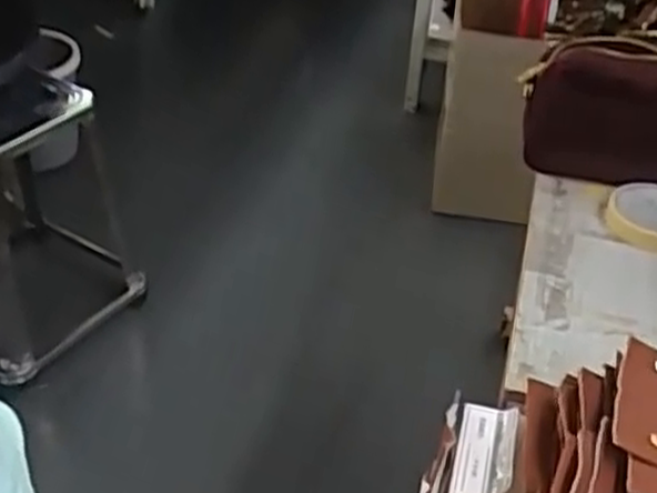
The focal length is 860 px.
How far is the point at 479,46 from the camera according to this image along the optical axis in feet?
5.811

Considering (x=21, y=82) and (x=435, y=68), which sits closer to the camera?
(x=21, y=82)

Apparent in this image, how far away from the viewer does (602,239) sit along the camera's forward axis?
786 mm

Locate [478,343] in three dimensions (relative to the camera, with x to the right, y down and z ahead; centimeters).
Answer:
(28.6, 18.5, 162.0)

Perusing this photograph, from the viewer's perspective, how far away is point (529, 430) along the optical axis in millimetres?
584

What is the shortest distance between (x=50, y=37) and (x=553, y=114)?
1253 mm

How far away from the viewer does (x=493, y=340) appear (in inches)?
63.43

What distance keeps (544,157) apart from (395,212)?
3.624ft

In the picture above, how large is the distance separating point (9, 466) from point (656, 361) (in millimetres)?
397

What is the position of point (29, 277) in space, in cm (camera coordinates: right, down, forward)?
(-63.3, 6.5, 184.8)

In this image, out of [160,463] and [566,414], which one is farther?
[160,463]

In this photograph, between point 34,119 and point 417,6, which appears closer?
point 34,119

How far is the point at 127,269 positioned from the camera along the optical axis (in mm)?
1626

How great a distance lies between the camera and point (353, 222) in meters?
1.931

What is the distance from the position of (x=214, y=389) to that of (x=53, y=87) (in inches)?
25.30

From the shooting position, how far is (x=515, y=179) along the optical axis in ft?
5.714

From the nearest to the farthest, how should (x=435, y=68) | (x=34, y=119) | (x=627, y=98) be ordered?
(x=627, y=98) → (x=34, y=119) → (x=435, y=68)

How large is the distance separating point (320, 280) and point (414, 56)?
0.670m

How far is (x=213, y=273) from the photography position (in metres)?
1.793

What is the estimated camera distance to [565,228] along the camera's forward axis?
78.7cm

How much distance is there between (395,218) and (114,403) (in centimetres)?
72.6

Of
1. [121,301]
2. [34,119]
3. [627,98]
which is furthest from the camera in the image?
[121,301]

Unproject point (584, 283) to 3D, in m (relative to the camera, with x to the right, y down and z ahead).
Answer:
(0.220, 0.032, 0.730)
